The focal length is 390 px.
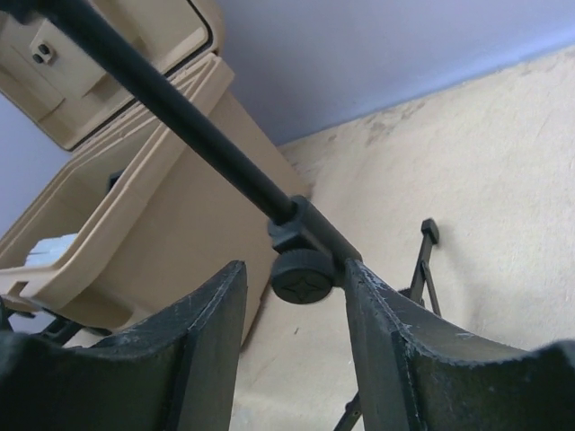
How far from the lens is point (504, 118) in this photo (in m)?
0.32

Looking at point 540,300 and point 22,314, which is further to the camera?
point 22,314

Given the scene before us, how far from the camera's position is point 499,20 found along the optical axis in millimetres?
358

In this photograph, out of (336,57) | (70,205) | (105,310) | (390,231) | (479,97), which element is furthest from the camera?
(70,205)

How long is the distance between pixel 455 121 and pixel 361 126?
126mm

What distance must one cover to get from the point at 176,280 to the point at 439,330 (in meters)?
0.26

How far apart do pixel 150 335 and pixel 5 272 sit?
0.37m

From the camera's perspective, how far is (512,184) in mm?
278

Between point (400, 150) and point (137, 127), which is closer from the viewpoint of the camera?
point (400, 150)

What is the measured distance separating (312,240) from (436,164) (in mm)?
246

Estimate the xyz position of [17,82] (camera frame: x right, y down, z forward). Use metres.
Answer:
(-0.413, -0.204, 0.603)

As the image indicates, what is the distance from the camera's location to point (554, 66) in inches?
12.73

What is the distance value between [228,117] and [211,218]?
0.311 ft

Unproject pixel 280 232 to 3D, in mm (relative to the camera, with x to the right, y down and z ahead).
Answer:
(-2, 6, 138)

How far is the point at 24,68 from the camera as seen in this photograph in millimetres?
578

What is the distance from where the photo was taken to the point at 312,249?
0.451ft

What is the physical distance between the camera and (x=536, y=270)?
0.23 metres

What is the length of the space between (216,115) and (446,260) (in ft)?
0.73

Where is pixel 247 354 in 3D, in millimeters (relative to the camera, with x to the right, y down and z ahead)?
(-36, 124, 348)

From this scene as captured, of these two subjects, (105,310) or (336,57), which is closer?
(105,310)

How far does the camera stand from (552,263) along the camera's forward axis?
225 millimetres

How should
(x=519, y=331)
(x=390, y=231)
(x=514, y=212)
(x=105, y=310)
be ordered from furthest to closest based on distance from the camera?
(x=390, y=231), (x=105, y=310), (x=514, y=212), (x=519, y=331)

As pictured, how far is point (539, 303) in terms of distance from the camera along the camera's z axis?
21.7 centimetres
